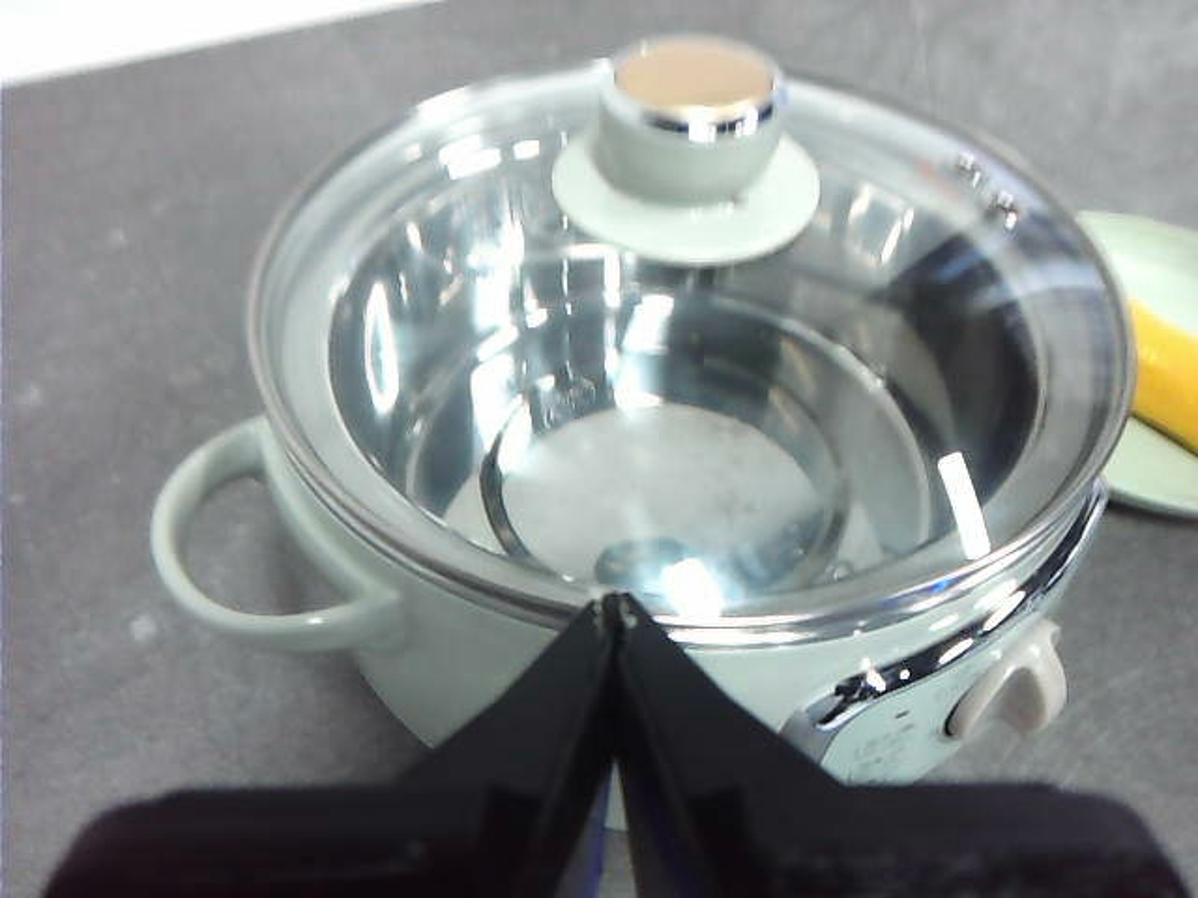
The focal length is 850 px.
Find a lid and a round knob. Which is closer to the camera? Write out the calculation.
Lid: pixel (738, 347), depth ≈ 34.7 cm
Round knob: pixel (687, 135), depth ≈ 19.3 cm
Comparison: 19.3 < 34.7
Closer: round knob
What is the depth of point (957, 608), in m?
0.186
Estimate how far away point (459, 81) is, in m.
0.611
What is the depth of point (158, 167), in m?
0.535
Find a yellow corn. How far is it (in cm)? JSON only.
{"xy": [1167, 388], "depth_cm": 37.7}
